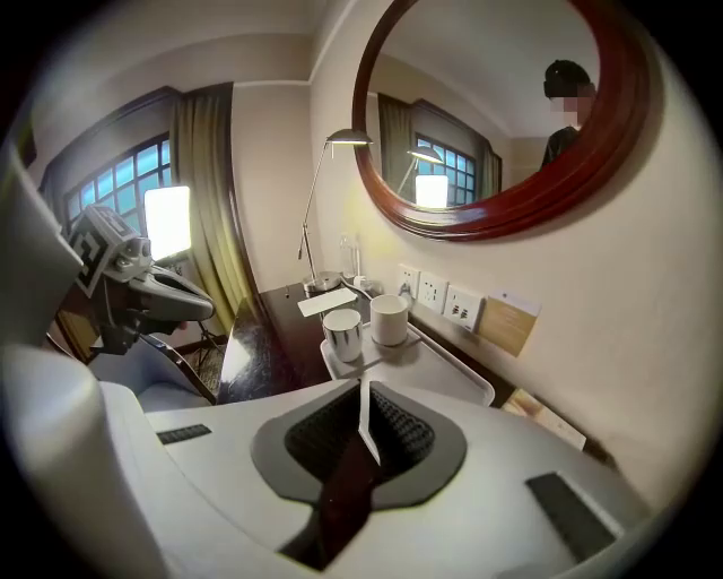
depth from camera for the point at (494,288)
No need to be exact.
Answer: 28 cm
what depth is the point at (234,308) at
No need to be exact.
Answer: 125 cm
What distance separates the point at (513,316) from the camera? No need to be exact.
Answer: 25 cm
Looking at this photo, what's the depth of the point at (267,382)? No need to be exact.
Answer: 32 cm
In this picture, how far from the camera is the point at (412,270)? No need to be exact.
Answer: 48 cm
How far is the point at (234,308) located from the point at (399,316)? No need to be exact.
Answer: 148 cm
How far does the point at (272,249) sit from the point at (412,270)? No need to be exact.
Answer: 113 cm
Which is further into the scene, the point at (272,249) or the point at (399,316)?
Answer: the point at (272,249)
